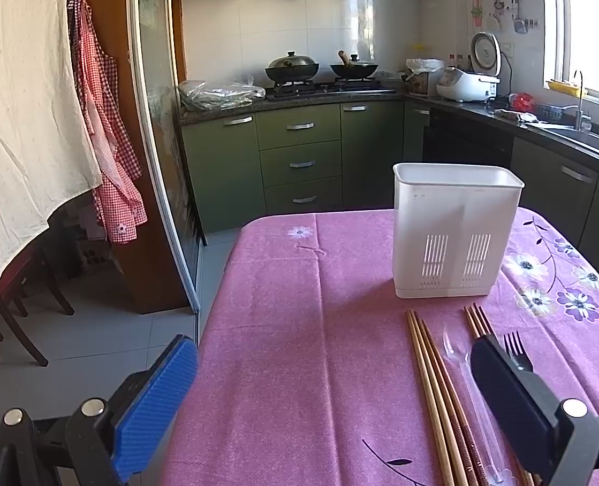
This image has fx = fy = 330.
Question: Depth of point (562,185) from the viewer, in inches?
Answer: 32.2 in, roughly.

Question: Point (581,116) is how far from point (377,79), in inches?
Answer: Just about 58.3 in.

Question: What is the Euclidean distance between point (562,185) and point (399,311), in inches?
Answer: Roughly 35.5 in in a straight line.

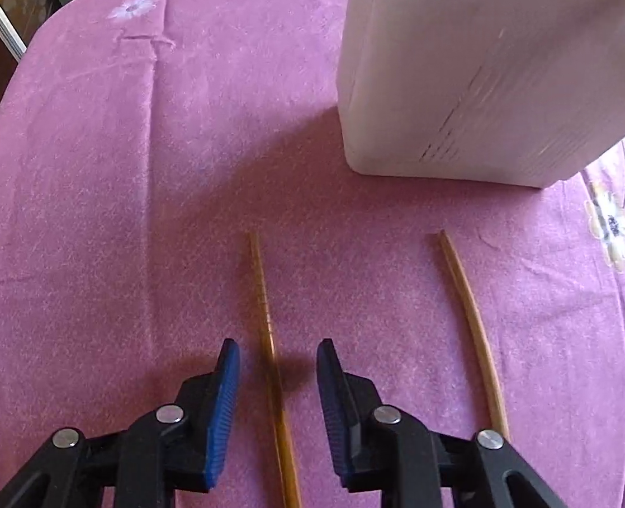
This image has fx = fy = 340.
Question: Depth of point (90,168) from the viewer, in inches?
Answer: 5.8 in, roughly.

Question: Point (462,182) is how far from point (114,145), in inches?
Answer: Just about 7.2 in.

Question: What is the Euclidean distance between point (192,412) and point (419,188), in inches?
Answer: Roughly 5.4 in in a straight line.

